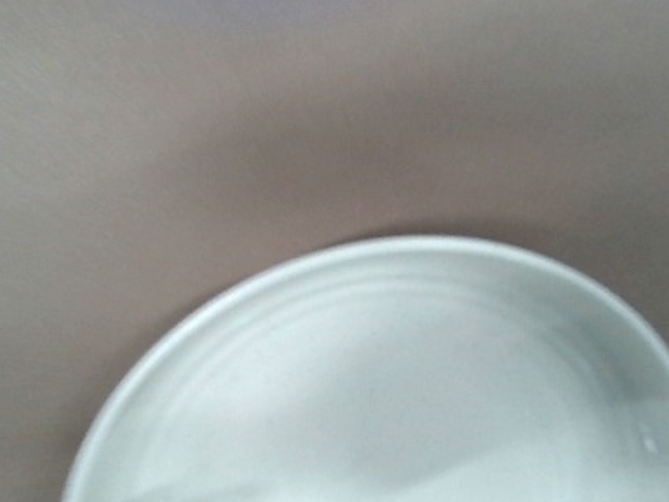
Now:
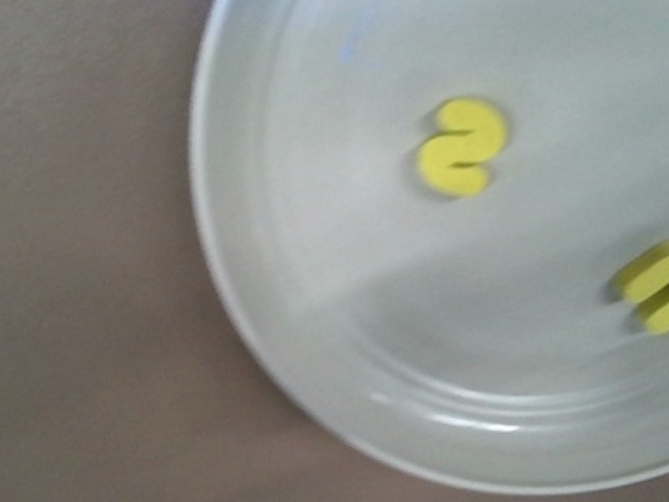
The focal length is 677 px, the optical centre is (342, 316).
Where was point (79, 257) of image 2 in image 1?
out of view
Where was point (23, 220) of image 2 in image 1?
out of view
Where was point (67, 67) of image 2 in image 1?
out of view
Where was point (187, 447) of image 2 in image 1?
out of view
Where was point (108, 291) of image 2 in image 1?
out of view
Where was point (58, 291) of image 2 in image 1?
out of view
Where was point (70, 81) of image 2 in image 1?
out of view
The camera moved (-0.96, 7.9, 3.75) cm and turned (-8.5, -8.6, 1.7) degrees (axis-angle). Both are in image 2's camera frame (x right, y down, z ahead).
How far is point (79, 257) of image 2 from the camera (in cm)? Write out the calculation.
Same point in image 1: out of view, so can't triangulate
Depth ≈ 20.7 cm
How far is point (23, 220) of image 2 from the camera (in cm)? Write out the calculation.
Same point in image 1: out of view, so can't triangulate
Depth ≈ 20.2 cm
